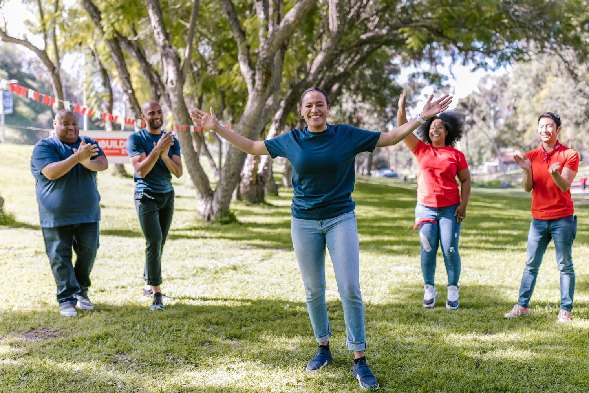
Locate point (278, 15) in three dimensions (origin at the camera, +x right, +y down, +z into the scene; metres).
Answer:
(-0.35, -3.89, 10.41)

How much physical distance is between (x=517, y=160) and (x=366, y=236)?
5.91m

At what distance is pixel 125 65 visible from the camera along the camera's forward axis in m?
11.9

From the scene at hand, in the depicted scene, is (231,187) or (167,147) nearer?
(167,147)

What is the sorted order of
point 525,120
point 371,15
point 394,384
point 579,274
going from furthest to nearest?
point 525,120 > point 371,15 > point 579,274 > point 394,384

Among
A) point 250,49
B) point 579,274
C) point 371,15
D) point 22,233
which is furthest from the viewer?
point 371,15

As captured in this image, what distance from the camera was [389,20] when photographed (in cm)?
1559

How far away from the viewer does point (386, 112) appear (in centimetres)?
2589

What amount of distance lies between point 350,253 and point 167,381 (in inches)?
62.5

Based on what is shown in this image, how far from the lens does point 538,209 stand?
15.3 feet

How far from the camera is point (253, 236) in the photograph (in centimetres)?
986

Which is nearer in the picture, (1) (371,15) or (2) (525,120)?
(1) (371,15)

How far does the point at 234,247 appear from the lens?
8695 millimetres

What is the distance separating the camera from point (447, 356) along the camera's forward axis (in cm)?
387

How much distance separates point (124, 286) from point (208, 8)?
11.1 metres

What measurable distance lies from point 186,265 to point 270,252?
165 cm

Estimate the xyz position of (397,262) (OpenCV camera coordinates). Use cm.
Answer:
(162, 104, 764)

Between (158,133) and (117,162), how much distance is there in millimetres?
6262

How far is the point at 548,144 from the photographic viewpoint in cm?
465

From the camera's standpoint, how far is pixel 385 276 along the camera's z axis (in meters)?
6.68

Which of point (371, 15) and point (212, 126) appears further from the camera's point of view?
point (371, 15)

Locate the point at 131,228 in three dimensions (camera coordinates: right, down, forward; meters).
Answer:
(-3.55, 0.69, 10.52)

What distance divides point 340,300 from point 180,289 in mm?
1945
